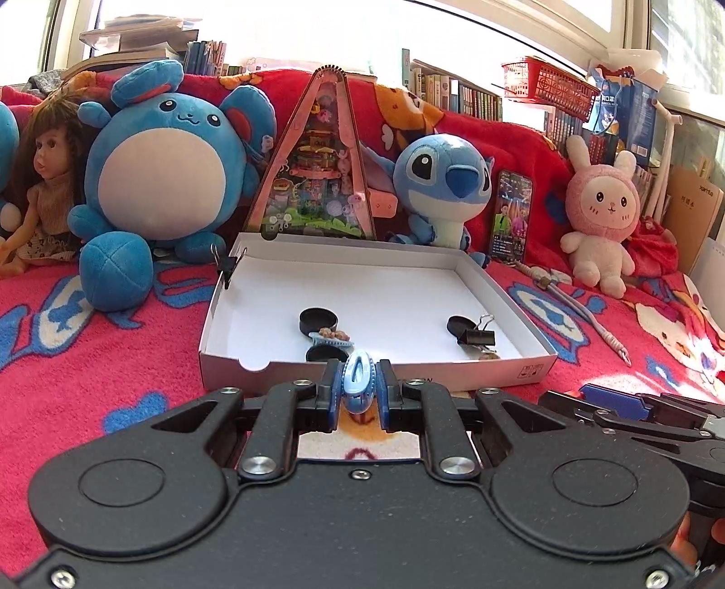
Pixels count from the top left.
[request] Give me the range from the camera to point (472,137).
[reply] 517 mm
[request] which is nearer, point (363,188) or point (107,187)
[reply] Point (107,187)
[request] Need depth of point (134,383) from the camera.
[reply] 196 mm
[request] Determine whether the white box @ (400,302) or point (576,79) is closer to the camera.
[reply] The white box @ (400,302)
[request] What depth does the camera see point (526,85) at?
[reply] 527 mm
